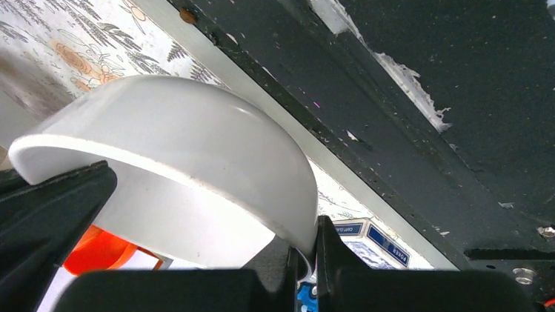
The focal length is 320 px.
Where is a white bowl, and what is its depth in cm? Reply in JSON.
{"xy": [215, 192], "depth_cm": 8.5}
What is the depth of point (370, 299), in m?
0.033
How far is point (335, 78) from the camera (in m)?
0.156
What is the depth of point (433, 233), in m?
0.244
